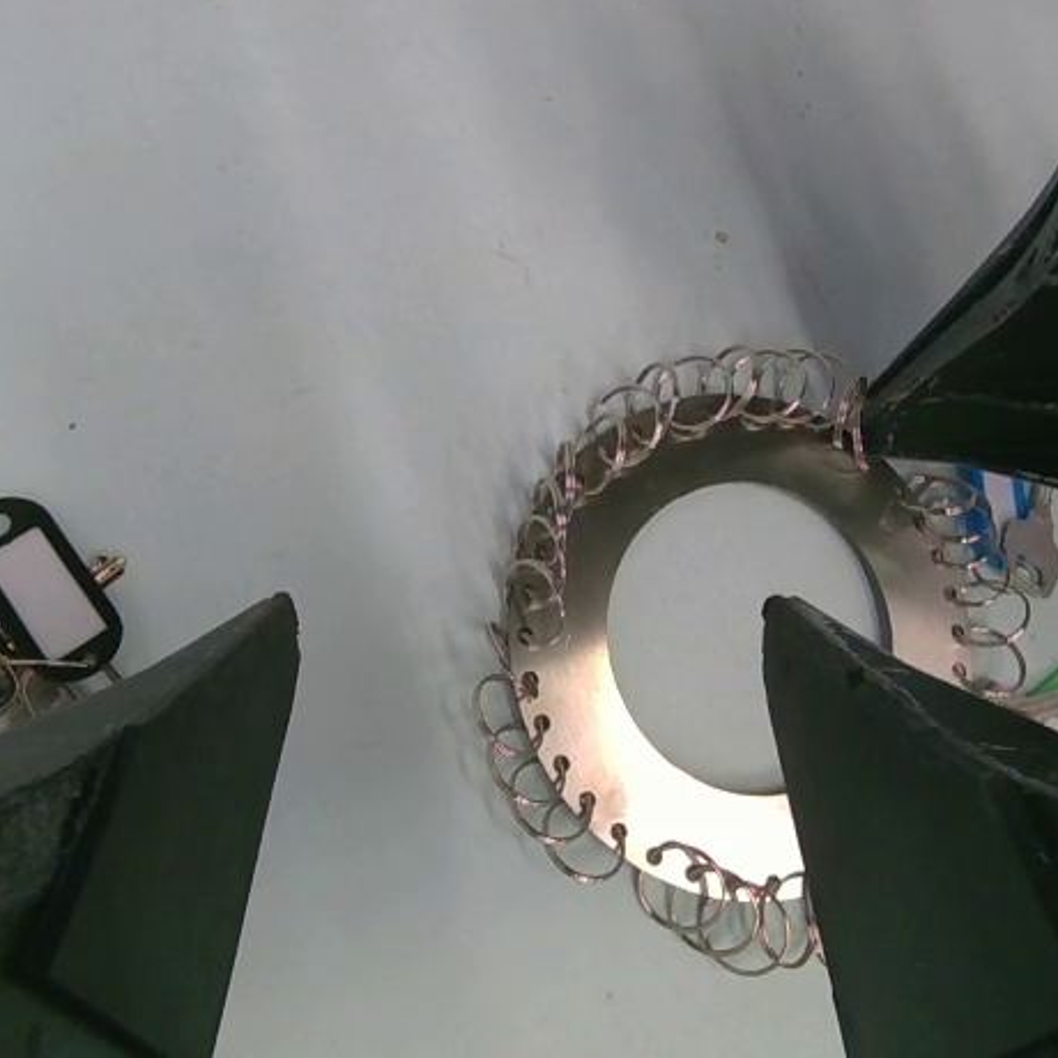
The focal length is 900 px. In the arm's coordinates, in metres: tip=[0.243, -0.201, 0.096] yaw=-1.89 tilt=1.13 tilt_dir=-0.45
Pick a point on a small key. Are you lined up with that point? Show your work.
Small key: pixel (1026, 541)
Spot straight below the gripper: (445, 660)
Error right in the picture ≈ 0.185 m
Error up in the picture ≈ 0.038 m
Picture right, in the arm's axes = (cos(yaw), sin(yaw)) = (cos(-1.89), sin(-1.89)) = (-0.314, -0.949)
Picture up, in the arm's axes = (-sin(yaw), cos(yaw)) = (0.949, -0.314)
Move = error right × picture right + error up × picture up = 0.185 × (-0.314, -0.949) + 0.038 × (0.949, -0.314) = (-0.022, -0.187) m
Goal = tip + move = (0.243, -0.201) + (-0.022, -0.187) = (0.221, -0.388) m
Distance to move = √((-0.022)² + (-0.187)²) = 0.188 m
Lined up (within 0.02 m)? 0.188 ≥ 0.02, so no
